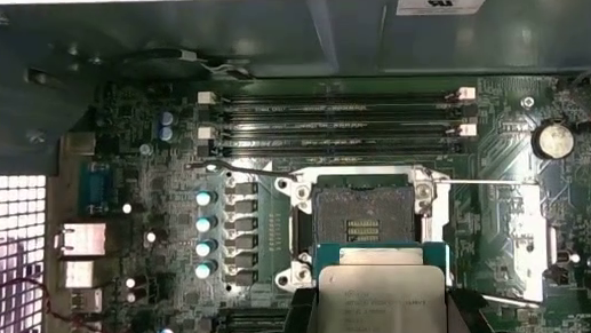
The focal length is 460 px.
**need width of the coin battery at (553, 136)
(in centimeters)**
Around 2.4 centimeters

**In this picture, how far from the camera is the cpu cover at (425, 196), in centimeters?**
Around 25.9 centimeters

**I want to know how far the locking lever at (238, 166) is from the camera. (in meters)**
Around 0.268 meters

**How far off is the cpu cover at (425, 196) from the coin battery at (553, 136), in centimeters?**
Around 8.3 centimeters

